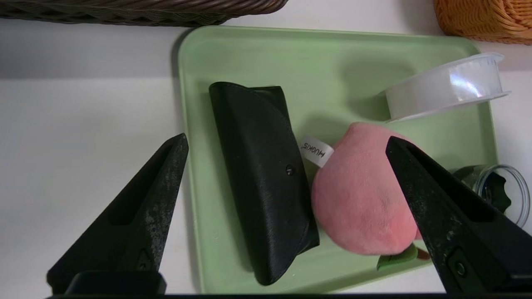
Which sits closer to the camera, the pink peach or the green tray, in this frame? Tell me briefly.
Looks like the pink peach.
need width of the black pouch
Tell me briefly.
About 2.6 inches, judging by the image.
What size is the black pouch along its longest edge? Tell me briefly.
I'd put the black pouch at 6.2 inches.
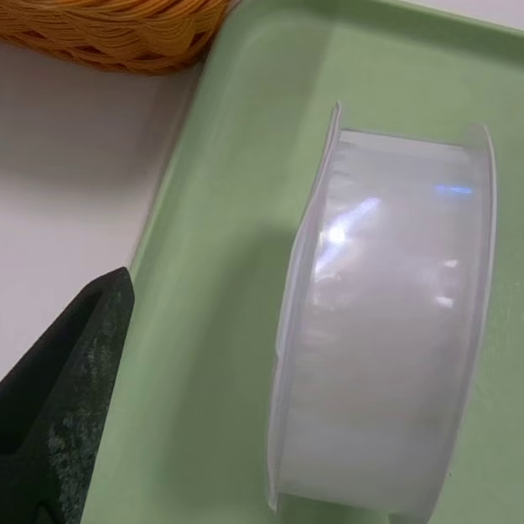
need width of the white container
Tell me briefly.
About 1.4 inches, judging by the image.
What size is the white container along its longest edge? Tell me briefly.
I'd put the white container at 3.2 inches.
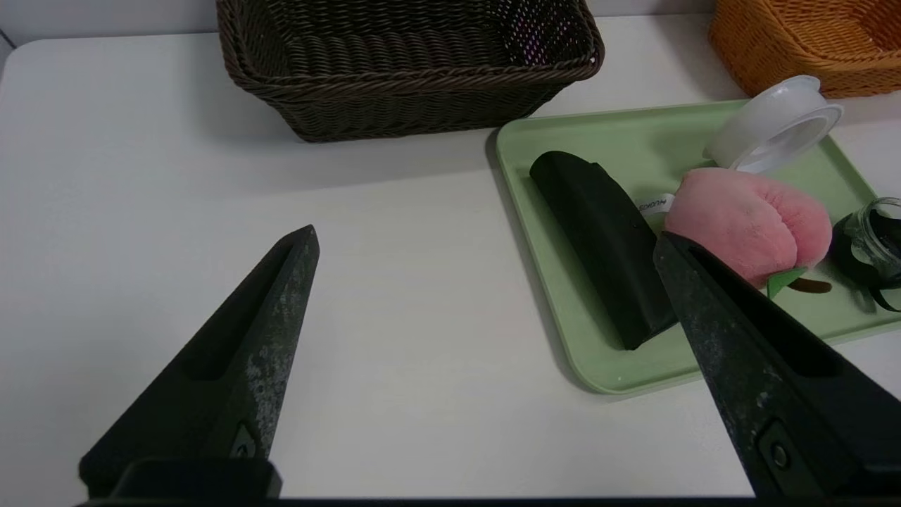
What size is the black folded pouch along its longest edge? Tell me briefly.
I'd put the black folded pouch at 6.6 inches.
